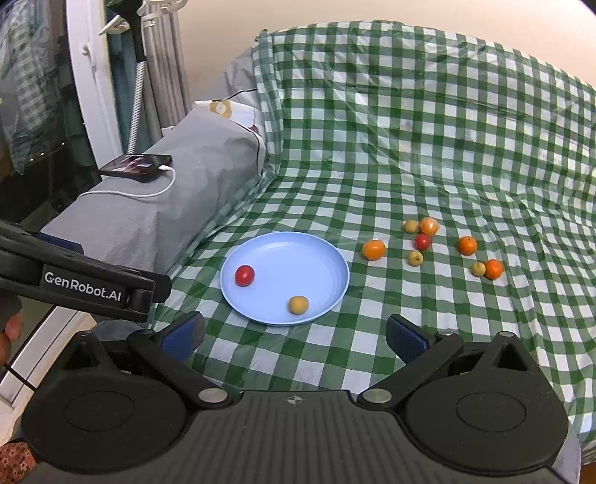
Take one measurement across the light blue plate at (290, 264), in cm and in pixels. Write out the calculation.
Physical size ≈ 19.5 cm
Edge pixels: (220, 278), (348, 278)
Size in the image = 348 - 220 = 128 px
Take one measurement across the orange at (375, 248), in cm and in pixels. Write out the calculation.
Physical size ≈ 4.3 cm
Edge pixels: (362, 255), (384, 244)
Size in the image = √((384 - 362)² + (255 - 244)²) = 25 px
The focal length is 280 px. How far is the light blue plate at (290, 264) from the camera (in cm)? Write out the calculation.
Distance from the camera = focal length × physical size / size in the image = 280 × 19.5 / 128 = 42.7 cm
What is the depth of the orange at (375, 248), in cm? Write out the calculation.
Distance from the camera = focal length × physical size / size in the image = 280 × 4.3 / 25 = 48.2 cm
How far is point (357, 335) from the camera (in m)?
0.355
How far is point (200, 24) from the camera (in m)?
0.774
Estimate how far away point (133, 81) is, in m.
0.684
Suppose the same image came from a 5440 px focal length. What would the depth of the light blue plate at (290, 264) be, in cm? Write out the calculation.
Distance from the camera = focal length × physical size / size in the image = 5440 × 19.5 / 128 = 828.8 cm
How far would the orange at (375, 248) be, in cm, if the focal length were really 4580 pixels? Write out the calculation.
Distance from the camera = focal length × physical size / size in the image = 4580 × 4.3 / 25 = 787.8 cm
